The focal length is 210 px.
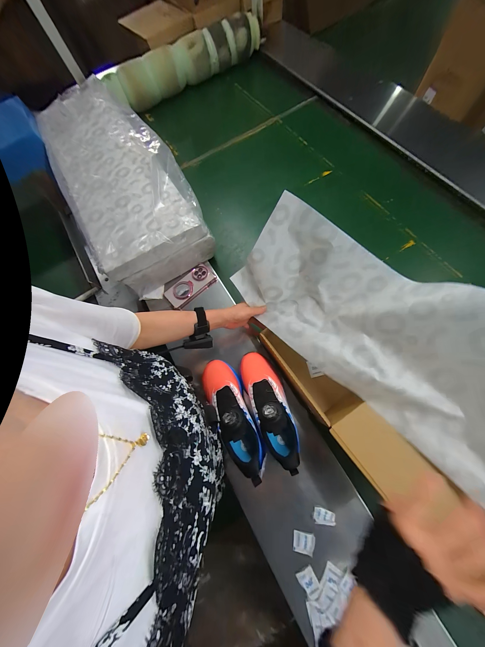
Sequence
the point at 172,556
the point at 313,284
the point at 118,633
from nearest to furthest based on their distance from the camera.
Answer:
the point at 118,633 → the point at 172,556 → the point at 313,284

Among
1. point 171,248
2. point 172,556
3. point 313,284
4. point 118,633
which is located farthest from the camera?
point 171,248

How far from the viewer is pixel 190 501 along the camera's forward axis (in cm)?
22.6

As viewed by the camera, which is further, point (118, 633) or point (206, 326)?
point (206, 326)

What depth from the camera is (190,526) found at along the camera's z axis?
8.37 inches

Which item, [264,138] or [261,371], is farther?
[264,138]

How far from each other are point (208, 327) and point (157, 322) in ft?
0.367

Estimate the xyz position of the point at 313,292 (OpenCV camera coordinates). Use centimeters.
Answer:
(16.3, -7.2, 48.4)

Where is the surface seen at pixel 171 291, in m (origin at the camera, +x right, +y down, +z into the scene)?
(-0.211, -0.095, 0.626)

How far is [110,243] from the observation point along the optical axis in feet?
1.830

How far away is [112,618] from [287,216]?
503mm

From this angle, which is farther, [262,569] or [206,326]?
[262,569]

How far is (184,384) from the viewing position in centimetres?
31.4

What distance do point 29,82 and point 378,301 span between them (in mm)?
1577

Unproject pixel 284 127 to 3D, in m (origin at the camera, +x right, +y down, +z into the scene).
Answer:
(0.171, -0.806, 0.861)

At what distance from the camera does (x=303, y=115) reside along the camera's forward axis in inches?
34.06

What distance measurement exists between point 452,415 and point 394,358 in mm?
120

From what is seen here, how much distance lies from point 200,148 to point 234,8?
20.65 inches

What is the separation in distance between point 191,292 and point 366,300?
47.1 centimetres

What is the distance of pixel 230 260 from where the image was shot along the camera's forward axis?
705 mm

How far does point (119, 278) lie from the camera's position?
0.574m

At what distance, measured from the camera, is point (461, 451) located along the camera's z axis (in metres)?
0.345

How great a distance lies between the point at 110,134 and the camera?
0.711m
